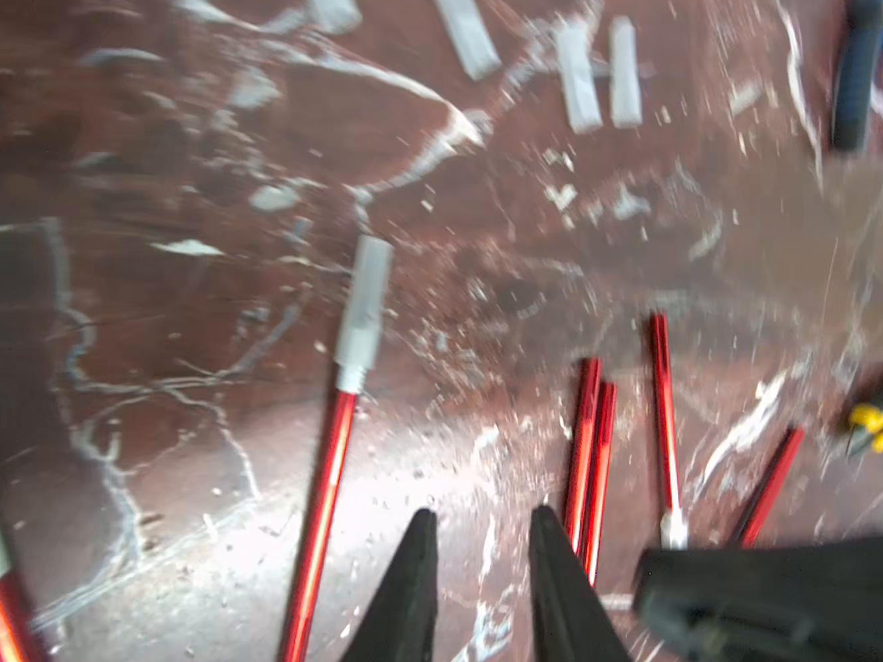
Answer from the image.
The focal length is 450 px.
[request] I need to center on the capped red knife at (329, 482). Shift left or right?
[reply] The answer is left.
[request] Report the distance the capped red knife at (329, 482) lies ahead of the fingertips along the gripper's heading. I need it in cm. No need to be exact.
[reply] Estimated 4 centimetres.
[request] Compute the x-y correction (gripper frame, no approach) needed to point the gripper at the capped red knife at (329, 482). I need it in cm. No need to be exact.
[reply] Shift 5 centimetres left and 4 centimetres down.
